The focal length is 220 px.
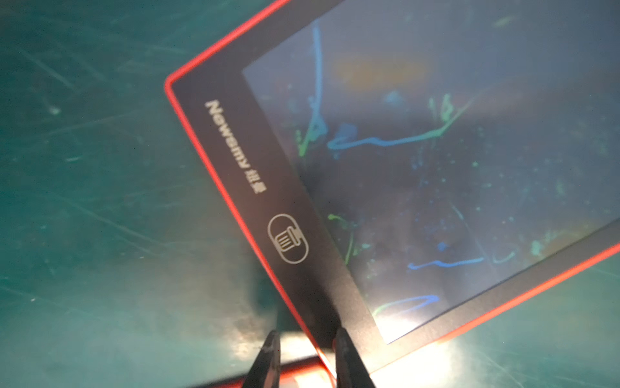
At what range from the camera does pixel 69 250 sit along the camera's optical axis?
0.095 m

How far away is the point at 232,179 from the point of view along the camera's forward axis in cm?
8.8

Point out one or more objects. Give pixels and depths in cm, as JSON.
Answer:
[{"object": "red-framed writing tablet", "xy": [418, 188], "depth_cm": 8.7}]

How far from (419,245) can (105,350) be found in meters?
0.150

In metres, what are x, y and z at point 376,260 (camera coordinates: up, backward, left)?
(-0.020, -0.091, -0.030)

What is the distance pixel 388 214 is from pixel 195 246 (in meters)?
0.082

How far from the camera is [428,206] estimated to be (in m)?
0.088

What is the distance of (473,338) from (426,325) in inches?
0.90

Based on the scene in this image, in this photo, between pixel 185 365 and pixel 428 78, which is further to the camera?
pixel 185 365

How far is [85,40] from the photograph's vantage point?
8.3 centimetres

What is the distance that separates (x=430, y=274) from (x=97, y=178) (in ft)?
0.475

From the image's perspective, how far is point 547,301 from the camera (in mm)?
93

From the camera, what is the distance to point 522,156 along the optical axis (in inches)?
3.33

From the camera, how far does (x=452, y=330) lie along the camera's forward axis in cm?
9.6

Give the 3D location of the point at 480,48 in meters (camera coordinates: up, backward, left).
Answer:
(0.055, -0.079, -0.064)

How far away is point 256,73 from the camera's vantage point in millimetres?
82
